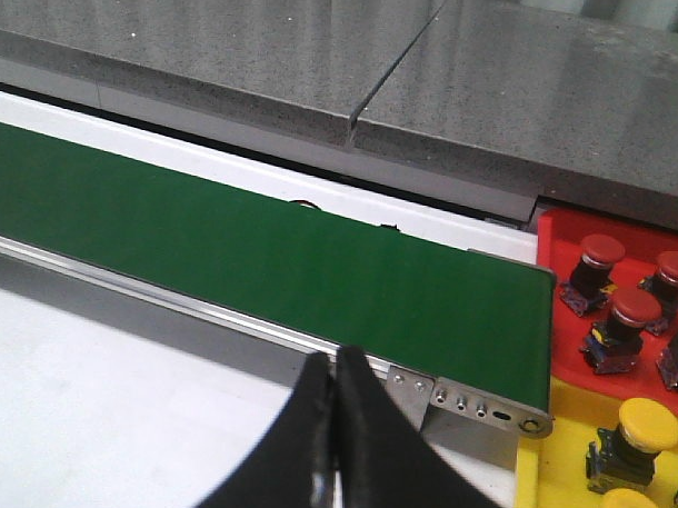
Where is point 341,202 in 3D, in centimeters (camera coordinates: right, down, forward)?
(0.3, -6.1, 65.5)

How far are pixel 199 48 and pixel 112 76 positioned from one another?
0.119 metres

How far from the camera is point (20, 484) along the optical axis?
37.6 cm

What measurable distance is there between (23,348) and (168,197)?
177mm

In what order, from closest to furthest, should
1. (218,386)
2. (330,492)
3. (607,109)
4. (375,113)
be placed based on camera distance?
(330,492)
(218,386)
(375,113)
(607,109)

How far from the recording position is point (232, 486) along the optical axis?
68 millimetres

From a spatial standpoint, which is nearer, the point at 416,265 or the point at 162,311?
the point at 416,265

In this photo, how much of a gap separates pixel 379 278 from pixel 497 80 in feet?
1.427

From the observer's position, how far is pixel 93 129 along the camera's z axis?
73.2 centimetres

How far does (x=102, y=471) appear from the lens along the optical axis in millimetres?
388

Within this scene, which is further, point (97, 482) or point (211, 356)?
point (211, 356)

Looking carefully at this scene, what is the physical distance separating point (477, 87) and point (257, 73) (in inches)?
11.38

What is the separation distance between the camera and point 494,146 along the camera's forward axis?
1.973ft

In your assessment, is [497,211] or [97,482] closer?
[97,482]

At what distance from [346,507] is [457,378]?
307mm

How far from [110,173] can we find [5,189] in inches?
3.64

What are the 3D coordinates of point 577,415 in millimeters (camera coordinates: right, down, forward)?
(190, 129, 447)

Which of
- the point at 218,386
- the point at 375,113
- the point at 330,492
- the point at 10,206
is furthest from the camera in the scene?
the point at 375,113

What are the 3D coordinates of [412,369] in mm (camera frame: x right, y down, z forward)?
(52, 82, 391)

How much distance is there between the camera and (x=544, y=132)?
0.640 meters

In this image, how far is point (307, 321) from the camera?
0.414 meters

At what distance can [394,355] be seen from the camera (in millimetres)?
398

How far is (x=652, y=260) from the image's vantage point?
611 mm
